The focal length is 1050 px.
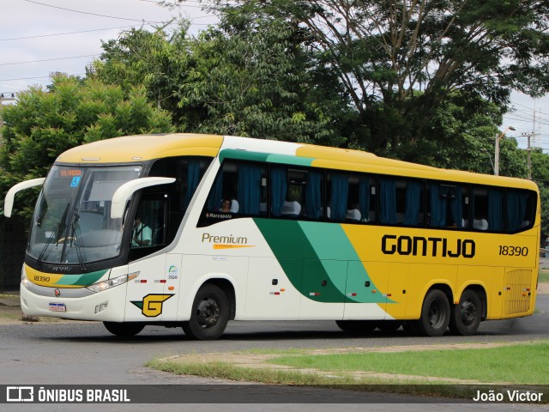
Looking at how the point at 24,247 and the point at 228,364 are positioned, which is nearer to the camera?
the point at 228,364

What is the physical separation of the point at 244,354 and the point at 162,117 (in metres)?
14.5

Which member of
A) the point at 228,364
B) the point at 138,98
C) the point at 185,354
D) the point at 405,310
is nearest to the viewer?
the point at 228,364

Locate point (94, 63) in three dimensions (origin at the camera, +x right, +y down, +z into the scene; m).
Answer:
(-6.85, -5.41, 39.84)

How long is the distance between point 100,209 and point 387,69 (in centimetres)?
1605

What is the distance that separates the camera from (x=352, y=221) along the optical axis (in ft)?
69.8

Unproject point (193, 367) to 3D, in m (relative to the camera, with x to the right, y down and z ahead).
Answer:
(-0.99, 1.98, 12.79)

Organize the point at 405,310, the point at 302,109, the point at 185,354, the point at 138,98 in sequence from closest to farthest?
the point at 185,354 < the point at 405,310 < the point at 138,98 < the point at 302,109

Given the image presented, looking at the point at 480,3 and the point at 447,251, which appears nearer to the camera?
the point at 447,251

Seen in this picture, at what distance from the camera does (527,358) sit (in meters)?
15.2

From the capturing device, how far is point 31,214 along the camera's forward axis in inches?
1061

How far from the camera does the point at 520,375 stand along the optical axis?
1284cm

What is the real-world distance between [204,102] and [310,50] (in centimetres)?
416

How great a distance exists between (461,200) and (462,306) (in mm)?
2430

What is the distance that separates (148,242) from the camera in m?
17.8

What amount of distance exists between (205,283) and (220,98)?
14.4 metres

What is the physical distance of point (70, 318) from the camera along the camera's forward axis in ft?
57.3

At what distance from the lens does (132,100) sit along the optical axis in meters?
27.6

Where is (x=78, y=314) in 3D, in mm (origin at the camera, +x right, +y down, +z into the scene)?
(-3232, 1789, 17250)

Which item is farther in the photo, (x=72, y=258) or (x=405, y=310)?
(x=405, y=310)

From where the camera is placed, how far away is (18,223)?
35562 mm

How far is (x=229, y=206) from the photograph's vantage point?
18969mm

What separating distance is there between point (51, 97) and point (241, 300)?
34.6ft
